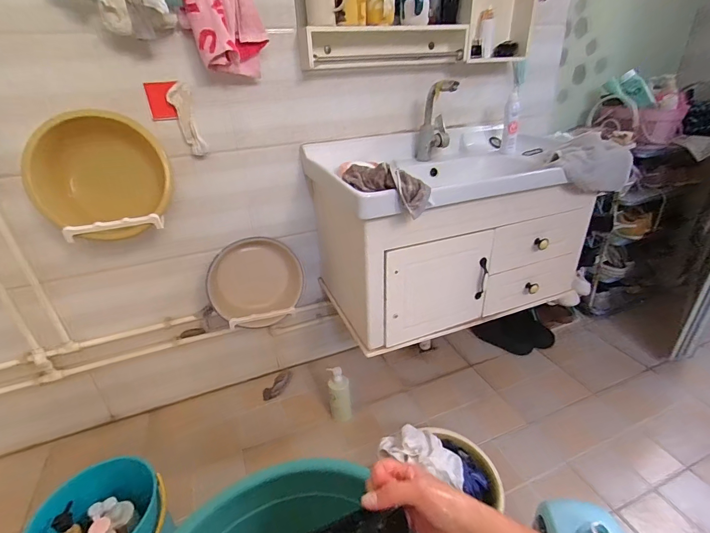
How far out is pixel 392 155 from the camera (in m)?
1.247

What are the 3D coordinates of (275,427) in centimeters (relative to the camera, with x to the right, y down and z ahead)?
(-28.3, 56.8, 129.7)

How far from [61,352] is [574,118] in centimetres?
205.1

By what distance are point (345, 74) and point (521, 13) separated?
601mm

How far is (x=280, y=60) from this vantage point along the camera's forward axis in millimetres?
1031

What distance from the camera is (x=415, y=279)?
0.981 m

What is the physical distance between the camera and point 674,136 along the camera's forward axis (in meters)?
2.054

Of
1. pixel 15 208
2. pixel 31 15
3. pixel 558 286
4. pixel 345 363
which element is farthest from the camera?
pixel 345 363

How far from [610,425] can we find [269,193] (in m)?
1.426

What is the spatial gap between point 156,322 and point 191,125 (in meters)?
0.657

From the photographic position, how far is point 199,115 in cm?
102.4

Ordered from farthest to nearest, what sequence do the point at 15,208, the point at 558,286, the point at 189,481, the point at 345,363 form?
the point at 345,363 > the point at 558,286 > the point at 189,481 > the point at 15,208

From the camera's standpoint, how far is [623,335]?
169.6 cm

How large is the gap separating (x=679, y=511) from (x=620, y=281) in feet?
3.117

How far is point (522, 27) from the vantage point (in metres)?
1.166

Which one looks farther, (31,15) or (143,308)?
(143,308)

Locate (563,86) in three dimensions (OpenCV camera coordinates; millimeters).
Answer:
(847, -728, 1487)

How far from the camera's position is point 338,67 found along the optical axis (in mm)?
1110

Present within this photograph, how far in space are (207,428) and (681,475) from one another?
149.2 cm

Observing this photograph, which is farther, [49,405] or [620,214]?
[620,214]

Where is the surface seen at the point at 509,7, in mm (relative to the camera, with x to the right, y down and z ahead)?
(499, -837, 1184)

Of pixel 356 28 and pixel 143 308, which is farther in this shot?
pixel 143 308

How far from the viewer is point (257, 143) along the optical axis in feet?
3.653
